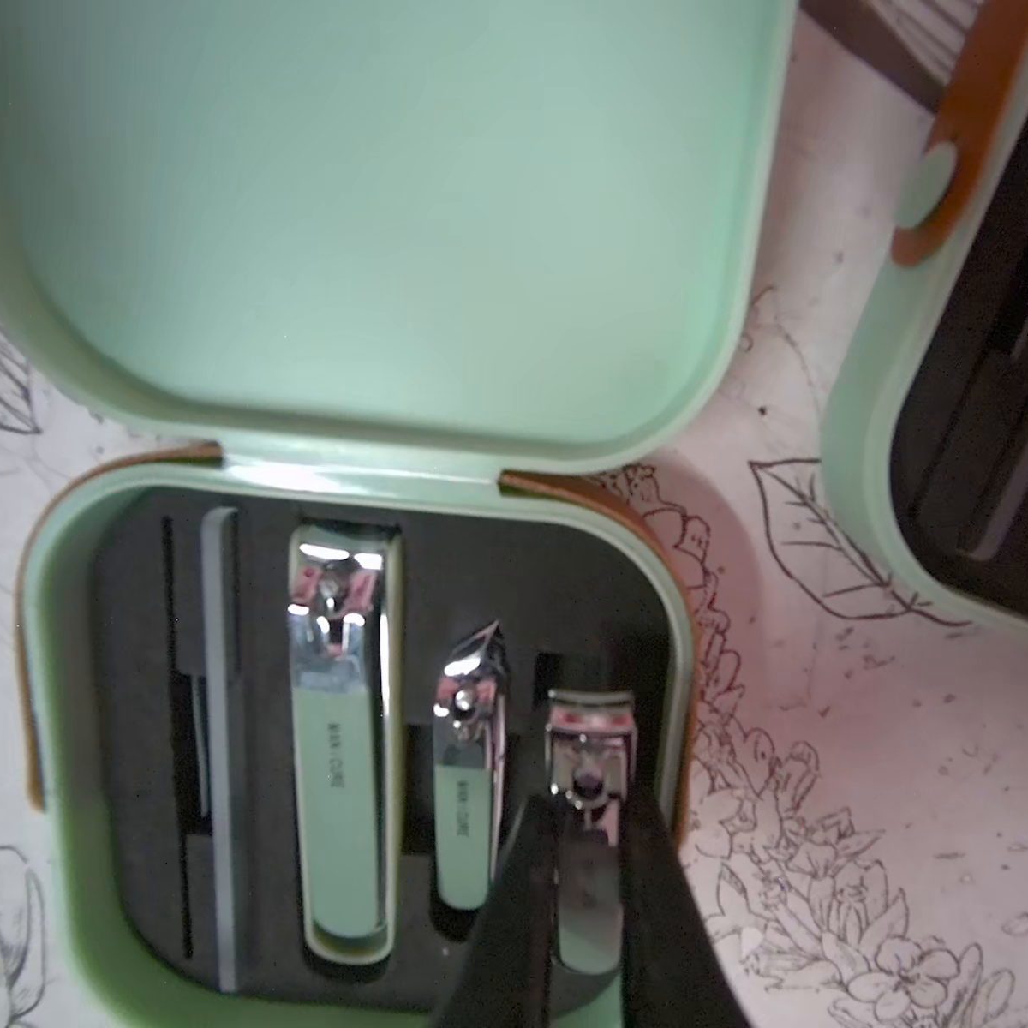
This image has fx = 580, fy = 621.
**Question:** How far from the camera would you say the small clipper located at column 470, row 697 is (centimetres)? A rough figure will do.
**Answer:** 10

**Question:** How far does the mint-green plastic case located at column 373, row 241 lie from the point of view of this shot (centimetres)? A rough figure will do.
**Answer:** 8

